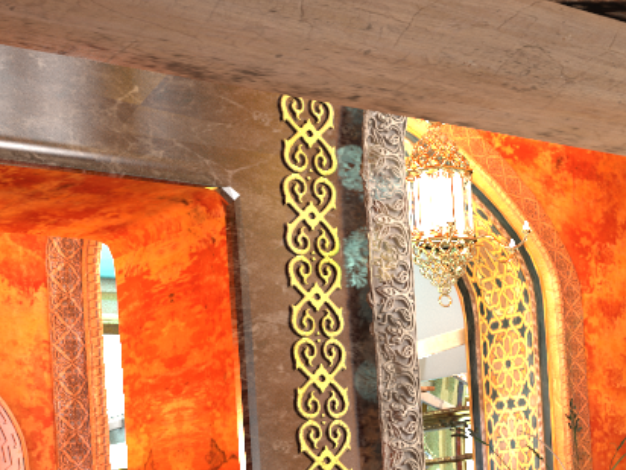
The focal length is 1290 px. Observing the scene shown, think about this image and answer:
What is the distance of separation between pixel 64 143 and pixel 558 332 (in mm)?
5919

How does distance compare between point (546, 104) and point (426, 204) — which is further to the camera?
point (426, 204)

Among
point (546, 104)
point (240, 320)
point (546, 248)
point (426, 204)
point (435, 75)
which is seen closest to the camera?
point (435, 75)

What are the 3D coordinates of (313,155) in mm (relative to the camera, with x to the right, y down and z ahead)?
(-2, -328, 5901)

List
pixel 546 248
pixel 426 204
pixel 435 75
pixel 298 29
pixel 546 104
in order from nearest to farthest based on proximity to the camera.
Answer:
pixel 298 29, pixel 435 75, pixel 546 104, pixel 426 204, pixel 546 248

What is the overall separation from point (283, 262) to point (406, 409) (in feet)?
2.62

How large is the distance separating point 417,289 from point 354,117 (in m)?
7.30

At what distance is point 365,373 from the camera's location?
5.81m

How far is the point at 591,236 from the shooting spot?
36.0ft

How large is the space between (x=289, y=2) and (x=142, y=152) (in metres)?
2.50

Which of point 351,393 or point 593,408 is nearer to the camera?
point 351,393

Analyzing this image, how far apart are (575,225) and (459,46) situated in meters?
7.78

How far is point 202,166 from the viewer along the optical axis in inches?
222

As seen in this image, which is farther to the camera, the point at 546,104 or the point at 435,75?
the point at 546,104

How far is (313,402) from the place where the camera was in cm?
565

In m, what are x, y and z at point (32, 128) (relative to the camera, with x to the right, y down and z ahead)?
(-0.96, -0.35, 5.33)

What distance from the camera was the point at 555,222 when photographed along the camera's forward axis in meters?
10.8

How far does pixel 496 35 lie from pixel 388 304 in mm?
2621

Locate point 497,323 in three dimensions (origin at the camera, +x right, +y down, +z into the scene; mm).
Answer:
(1477, 704, 11154)

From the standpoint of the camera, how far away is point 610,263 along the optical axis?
1103cm

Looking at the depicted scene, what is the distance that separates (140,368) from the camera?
20.7 feet

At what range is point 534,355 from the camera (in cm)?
1071

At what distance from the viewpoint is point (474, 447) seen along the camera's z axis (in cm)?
1131
